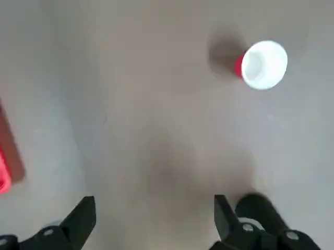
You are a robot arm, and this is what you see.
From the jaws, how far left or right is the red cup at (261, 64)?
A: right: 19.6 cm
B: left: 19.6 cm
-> A
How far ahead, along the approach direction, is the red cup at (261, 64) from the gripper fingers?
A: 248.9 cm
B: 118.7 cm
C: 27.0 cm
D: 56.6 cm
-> C
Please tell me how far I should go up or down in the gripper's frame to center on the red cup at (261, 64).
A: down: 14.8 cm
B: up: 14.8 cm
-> B
